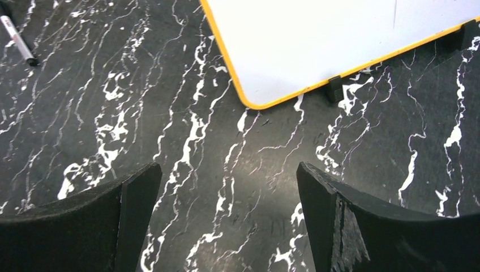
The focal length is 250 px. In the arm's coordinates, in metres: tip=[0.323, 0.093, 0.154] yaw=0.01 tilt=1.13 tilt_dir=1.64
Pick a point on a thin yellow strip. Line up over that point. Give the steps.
Thin yellow strip: pixel (255, 107)
Spot straight below the gripper: (246, 184)
Gap right in the picture ≈ 0.013 m
Gap up in the picture ≈ 0.085 m
Picture right, in the arm's axes = (cos(yaw), sin(yaw)) = (cos(0.01), sin(0.01)) = (1.000, 0.010)
Picture up, in the arm's axes = (-sin(yaw), cos(yaw)) = (-0.010, 1.000)
Move = gap right × picture right + gap up × picture up = 0.013 × (1.000, 0.010) + 0.085 × (-0.010, 1.000) = (0.012, 0.085) m
New position = tip + move = (0.323, 0.093) + (0.012, 0.085) = (0.335, 0.178) m
Length of the move = √(0.012² + 0.085²) = 0.086 m
Lined up already (within 0.02 m)? 0.086 ≥ 0.02, so no
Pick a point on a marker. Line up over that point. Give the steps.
Marker: pixel (30, 59)
Spot straight below the gripper: (246, 184)
Gap right in the picture ≈ -0.307 m
Gap up in the picture ≈ 0.179 m
Picture right, in the arm's axes = (cos(yaw), sin(yaw)) = (cos(0.01), sin(0.01)) = (1.000, 0.010)
Picture up, in the arm's axes = (-sin(yaw), cos(yaw)) = (-0.010, 1.000)
Move = gap right × picture right + gap up × picture up = -0.307 × (1.000, 0.010) + 0.179 × (-0.010, 1.000) = (-0.309, 0.176) m
New position = tip + move = (0.323, 0.093) + (-0.309, 0.176) = (0.014, 0.269) m
Length of the move = √((-0.309)² + 0.176²) = 0.356 m
Lined up already (within 0.02 m)? 0.356 ≥ 0.02, so no
